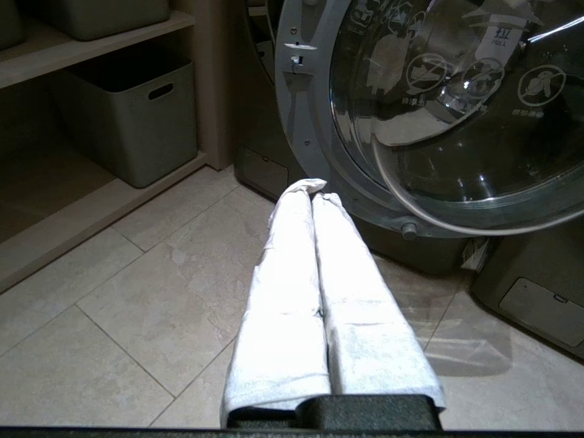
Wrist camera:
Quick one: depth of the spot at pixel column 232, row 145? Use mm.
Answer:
1227 millimeters
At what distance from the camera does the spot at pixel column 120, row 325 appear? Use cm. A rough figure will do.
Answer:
88 centimeters
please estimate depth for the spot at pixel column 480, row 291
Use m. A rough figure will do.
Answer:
0.96 meters
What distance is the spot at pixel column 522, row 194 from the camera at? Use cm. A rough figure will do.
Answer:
62 centimeters
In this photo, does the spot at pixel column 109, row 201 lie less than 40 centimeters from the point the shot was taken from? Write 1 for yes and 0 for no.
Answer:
0
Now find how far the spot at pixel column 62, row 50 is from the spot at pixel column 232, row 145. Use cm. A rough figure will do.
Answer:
52 centimeters
